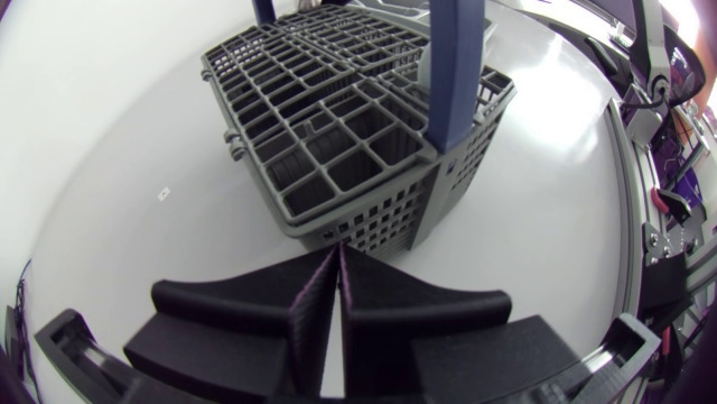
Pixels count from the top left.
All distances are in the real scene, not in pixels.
(1) Give me the direct distance from pixel 505,15 to pixel 450,117.
Solution: They're about 30.9 inches apart.
(2) How far does pixel 221,146 lie from the point of view of this shot?
Solution: 11.3 inches from the camera.
(3) How far does pixel 505,15 lie from the point of view of this shot?
Solution: That's 20.9 inches.
